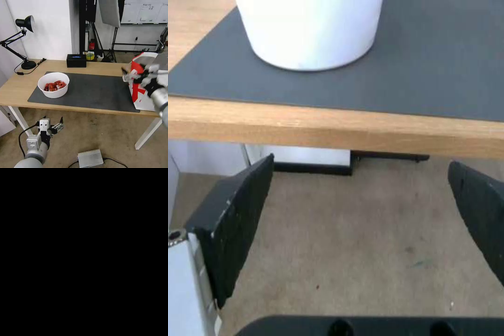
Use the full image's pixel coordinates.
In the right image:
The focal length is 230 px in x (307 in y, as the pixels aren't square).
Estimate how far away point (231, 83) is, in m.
0.30
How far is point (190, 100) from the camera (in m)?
0.28
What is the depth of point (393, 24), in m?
0.38
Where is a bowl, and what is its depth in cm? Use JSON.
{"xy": [310, 32], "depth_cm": 27.7}
